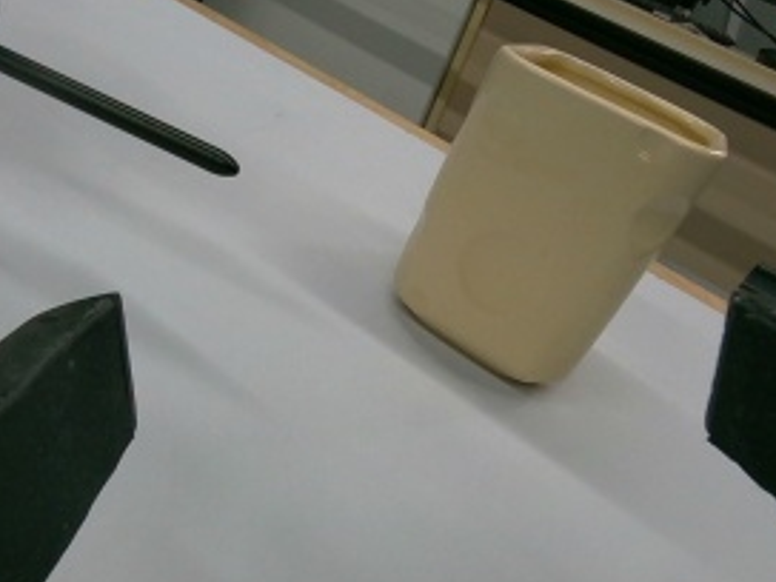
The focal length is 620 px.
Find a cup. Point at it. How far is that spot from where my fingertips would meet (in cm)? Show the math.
Where the fingertips would meet: pixel (415, 312), depth: about 11.2 cm
Cup: pixel (554, 203), depth: about 20.5 cm
Forward = object depth - fingertip depth = 20.5 - 11.2 = 9.3 cm
Right of the fingertips: about 5.3 cm
Down from the fingertips: about -3.0 cm
Straight-line distance = sqrt(forward^2 + right^2 + down^2) = sqrt(9.3^2 + 5.3^2 + (-3.0)^2) = 11.1 cm
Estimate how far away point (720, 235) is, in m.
1.28
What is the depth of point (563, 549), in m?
0.18
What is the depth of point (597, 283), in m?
0.21
